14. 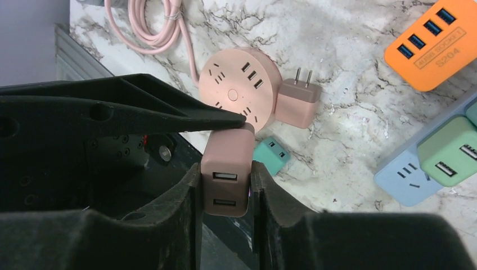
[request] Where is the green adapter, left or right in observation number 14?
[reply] right
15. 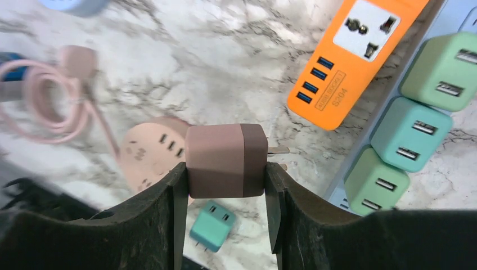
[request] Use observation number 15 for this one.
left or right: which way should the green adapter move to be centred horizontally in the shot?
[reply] left
